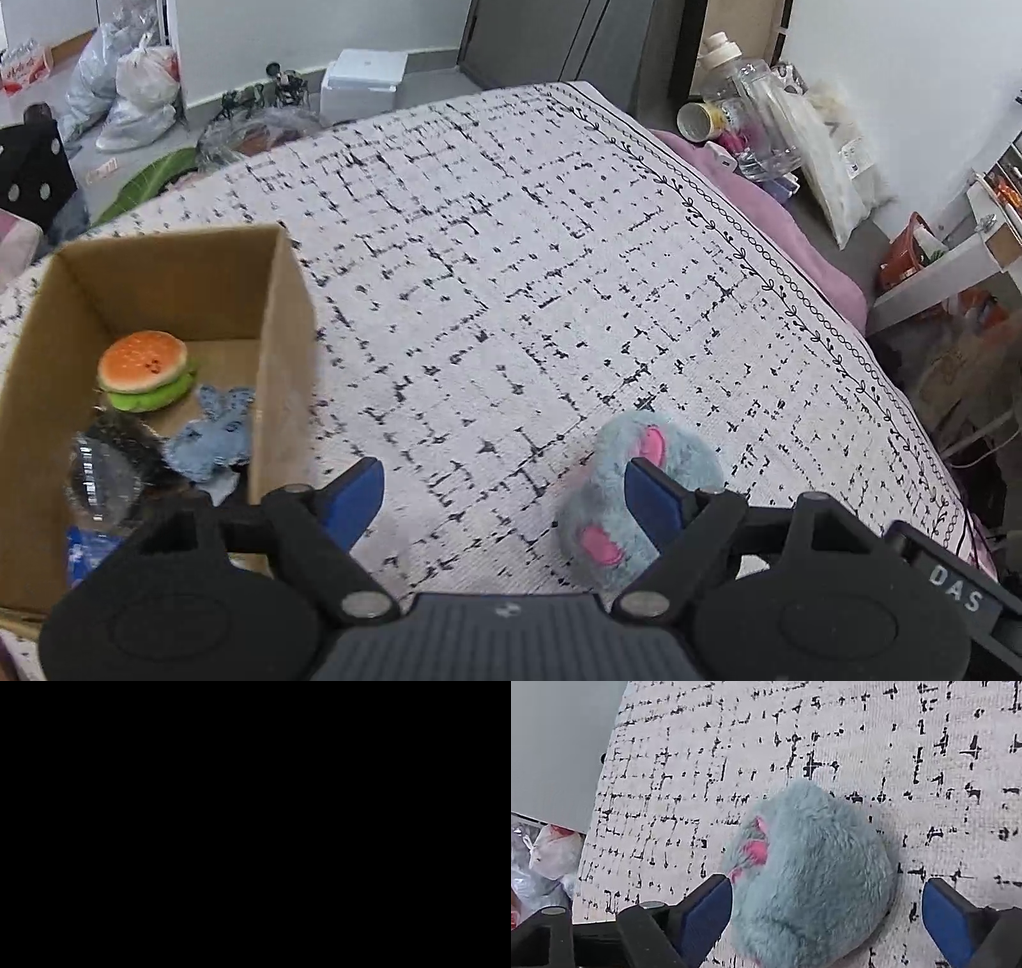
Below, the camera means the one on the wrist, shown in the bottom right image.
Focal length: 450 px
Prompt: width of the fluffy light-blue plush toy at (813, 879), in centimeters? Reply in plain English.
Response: Close to 9.3 cm.

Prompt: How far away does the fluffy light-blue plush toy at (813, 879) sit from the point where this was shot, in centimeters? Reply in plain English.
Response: Its depth is about 19.8 cm.

